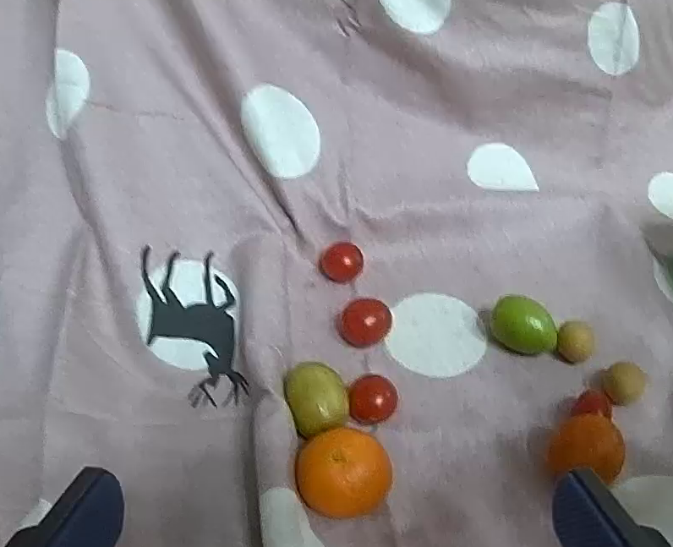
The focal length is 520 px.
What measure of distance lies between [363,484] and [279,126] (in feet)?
0.833

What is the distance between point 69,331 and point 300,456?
165 mm

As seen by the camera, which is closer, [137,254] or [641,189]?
[137,254]

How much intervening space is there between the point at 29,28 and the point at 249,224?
0.260 metres

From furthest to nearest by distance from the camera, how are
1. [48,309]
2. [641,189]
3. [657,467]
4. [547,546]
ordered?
[641,189] > [48,309] > [657,467] > [547,546]

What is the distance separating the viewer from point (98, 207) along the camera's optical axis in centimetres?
31.1

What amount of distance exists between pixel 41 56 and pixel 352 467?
371 millimetres

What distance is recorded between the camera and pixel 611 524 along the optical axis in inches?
3.08

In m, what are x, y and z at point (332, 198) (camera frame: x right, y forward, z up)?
(-0.003, 0.377, 0.055)

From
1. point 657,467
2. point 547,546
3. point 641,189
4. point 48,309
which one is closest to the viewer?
point 547,546

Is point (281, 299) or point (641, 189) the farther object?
point (641, 189)

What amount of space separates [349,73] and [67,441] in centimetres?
33.5

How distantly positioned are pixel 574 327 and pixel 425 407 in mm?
109

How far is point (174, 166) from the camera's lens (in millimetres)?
340

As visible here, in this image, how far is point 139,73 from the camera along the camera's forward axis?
34.0 centimetres

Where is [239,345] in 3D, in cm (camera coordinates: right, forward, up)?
(-5.8, 30.4, -4.2)

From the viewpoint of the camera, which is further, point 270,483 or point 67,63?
point 67,63

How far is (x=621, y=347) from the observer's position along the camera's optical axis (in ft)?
1.006

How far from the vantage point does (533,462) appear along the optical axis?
256 mm

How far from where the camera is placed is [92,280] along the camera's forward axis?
0.310 metres

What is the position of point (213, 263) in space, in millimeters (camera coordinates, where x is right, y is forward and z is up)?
(-82, 340, 8)

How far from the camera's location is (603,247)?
36.3 cm

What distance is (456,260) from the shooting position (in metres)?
0.383
